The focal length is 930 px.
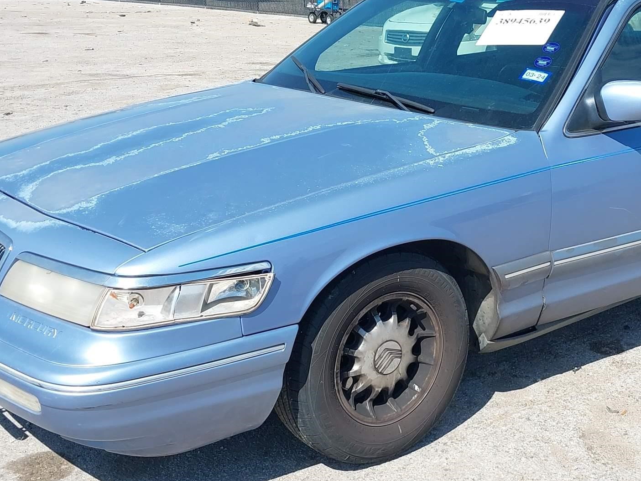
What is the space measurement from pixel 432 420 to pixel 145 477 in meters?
1.04

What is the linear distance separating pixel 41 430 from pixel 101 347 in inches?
43.1

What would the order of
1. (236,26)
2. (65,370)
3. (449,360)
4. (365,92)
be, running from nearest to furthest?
(65,370)
(449,360)
(365,92)
(236,26)

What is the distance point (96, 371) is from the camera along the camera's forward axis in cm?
268

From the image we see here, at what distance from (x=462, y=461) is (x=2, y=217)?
5.88 feet

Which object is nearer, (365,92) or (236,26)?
(365,92)

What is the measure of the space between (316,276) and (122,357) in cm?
62

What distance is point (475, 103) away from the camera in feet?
12.1

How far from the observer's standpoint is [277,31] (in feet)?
75.9

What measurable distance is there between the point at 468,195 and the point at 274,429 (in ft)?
3.97

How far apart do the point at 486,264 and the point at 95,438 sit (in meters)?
1.45

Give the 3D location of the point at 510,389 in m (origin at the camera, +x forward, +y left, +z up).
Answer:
(3.92, -0.80, -0.63)

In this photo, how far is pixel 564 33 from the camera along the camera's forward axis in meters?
3.76

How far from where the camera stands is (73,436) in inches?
110

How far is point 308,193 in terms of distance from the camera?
9.92 ft

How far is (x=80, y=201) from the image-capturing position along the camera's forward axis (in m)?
3.13

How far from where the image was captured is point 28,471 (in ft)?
11.1

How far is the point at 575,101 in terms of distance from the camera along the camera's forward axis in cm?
357

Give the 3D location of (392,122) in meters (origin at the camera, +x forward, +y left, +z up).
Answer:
(3.62, -0.28, 0.46)

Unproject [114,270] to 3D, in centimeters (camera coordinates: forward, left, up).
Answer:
(273, 58, -9)

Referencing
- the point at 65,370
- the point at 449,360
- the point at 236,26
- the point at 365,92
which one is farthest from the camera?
the point at 236,26

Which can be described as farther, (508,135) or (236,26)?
(236,26)
